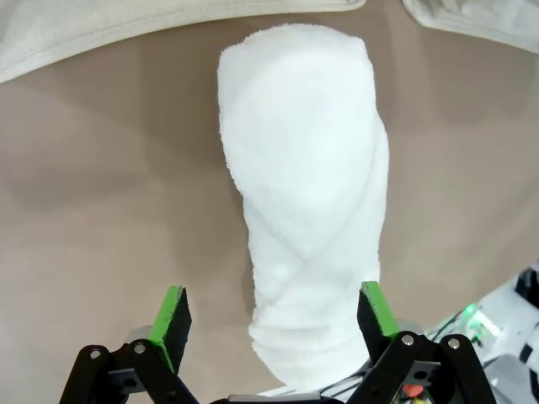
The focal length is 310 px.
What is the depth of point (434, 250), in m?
0.26
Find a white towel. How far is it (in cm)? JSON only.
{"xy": [307, 211], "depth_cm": 13.7}
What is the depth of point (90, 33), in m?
0.14
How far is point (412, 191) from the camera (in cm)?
23.5
